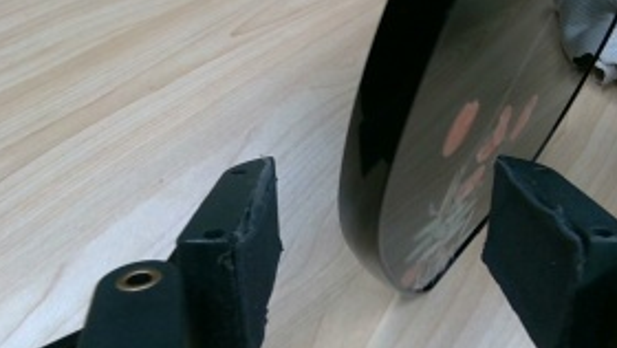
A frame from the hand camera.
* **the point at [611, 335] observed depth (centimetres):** 7.2
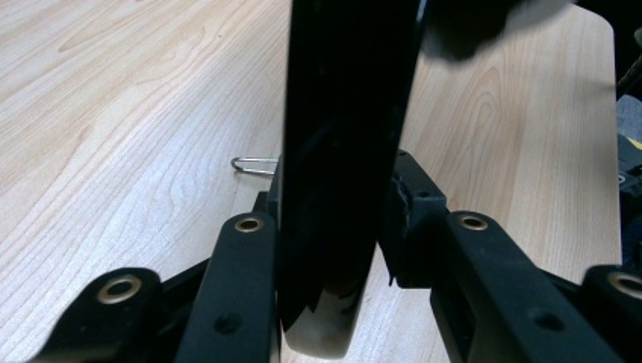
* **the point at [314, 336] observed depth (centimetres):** 8.6
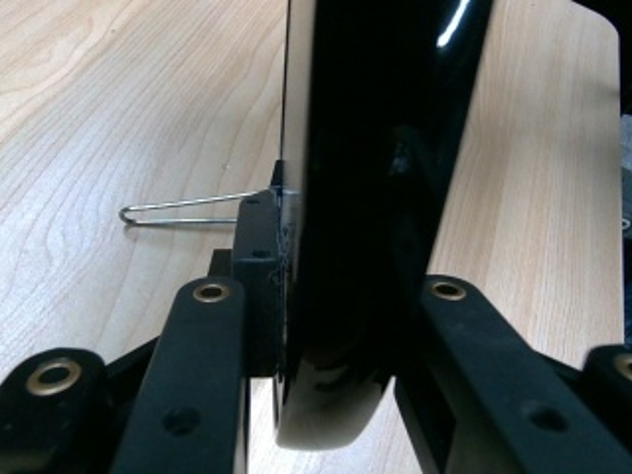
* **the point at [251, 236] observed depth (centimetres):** 10.0
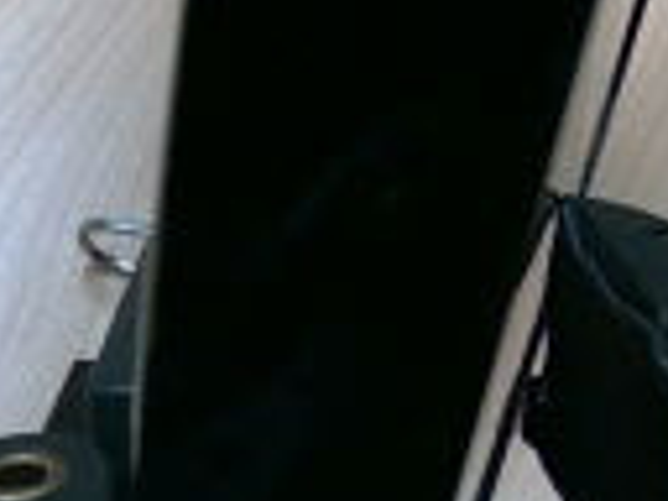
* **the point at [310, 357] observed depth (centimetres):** 6.9
